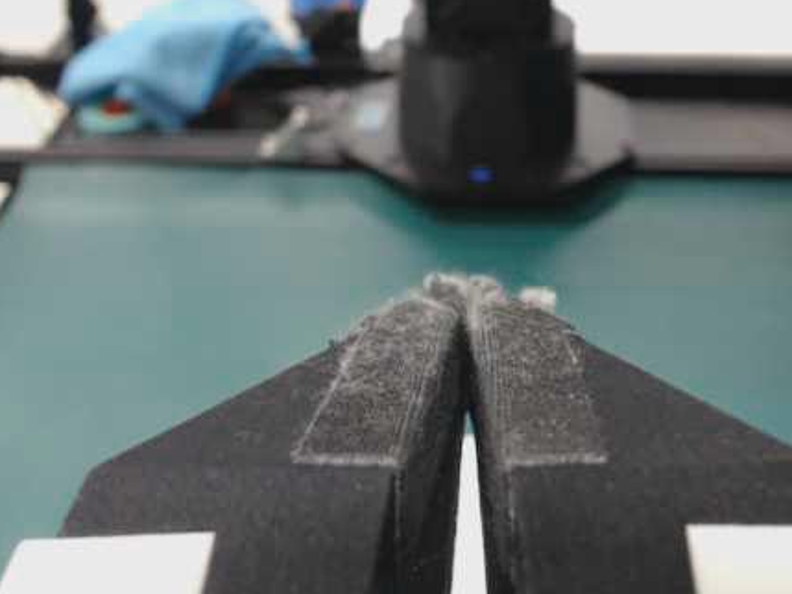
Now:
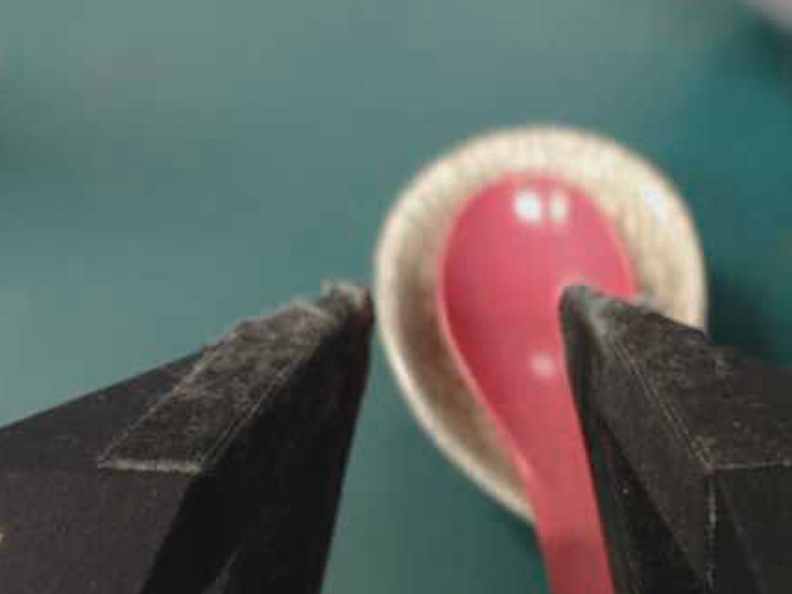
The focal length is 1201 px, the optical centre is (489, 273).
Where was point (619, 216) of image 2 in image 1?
out of view
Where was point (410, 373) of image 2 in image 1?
out of view
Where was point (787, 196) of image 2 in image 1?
out of view
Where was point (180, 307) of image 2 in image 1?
out of view
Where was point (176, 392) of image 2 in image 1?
on the gripper
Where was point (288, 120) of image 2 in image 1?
out of view
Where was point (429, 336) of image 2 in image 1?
out of view
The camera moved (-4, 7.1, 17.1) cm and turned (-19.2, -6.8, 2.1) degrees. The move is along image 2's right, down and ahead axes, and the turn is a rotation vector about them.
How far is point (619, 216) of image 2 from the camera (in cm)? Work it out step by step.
In image 1: out of view, so can't triangulate
Estimated depth ≈ 23.4 cm
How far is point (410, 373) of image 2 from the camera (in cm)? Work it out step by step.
In image 1: out of view, so can't triangulate
Estimated depth ≈ 21.3 cm
